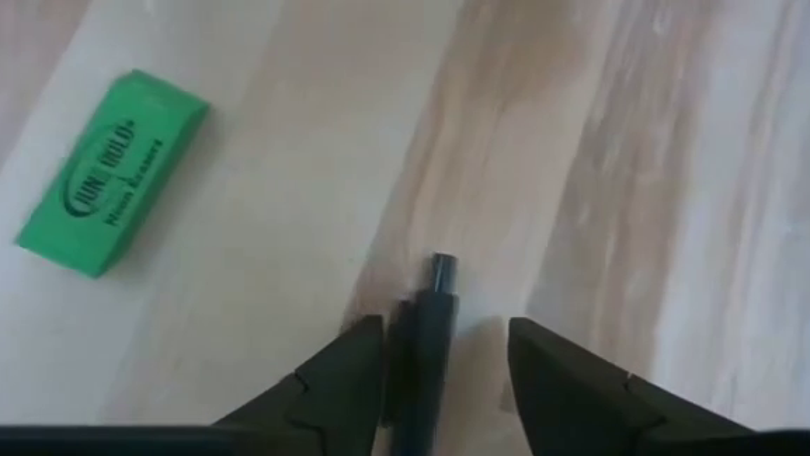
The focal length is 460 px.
> If this photo were mirrored left to right, would the green eraser end up on the left half?
no
> Mirror this picture across its vertical midline: is the green eraser now right or left of centre?
right
